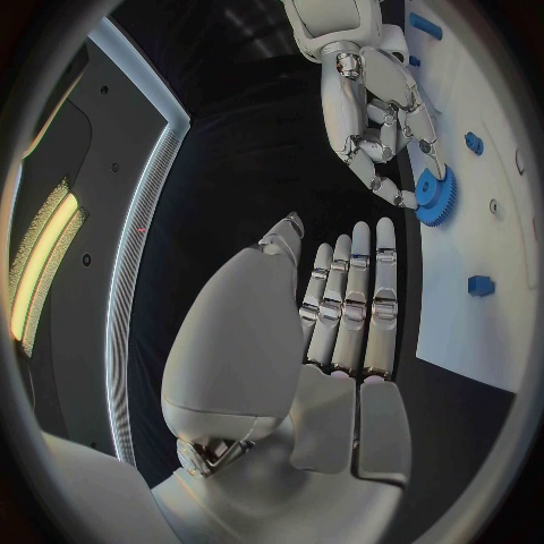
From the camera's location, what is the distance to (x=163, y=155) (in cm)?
104.4

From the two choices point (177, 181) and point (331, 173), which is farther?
point (177, 181)

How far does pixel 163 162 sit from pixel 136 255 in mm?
719

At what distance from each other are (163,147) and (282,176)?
49.50 inches

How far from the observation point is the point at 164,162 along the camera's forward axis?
106.4 cm

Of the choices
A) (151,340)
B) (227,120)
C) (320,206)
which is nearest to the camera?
(320,206)

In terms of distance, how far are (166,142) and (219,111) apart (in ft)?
1.845

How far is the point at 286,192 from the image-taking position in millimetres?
672

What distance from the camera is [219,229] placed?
2.450 ft

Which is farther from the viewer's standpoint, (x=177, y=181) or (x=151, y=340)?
(x=177, y=181)

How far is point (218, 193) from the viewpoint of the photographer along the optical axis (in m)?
0.814

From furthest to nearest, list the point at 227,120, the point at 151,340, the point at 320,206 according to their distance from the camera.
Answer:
the point at 227,120 → the point at 151,340 → the point at 320,206

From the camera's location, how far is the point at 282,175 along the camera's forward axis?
700 millimetres

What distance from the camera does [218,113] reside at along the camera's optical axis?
109.7 cm

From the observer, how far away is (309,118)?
73.3 cm

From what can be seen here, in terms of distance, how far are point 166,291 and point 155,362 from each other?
0.359 m

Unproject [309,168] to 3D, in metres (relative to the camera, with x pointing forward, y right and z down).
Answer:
(0.661, 0.168, -0.398)

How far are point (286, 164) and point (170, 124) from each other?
4.411 ft

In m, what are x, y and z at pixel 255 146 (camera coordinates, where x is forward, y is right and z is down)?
(0.811, -0.116, -0.609)

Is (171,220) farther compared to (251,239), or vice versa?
(171,220)

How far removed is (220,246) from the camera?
2.368 ft

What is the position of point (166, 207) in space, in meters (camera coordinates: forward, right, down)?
(0.975, -0.838, -0.400)

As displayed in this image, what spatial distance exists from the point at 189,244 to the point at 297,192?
2.045 feet
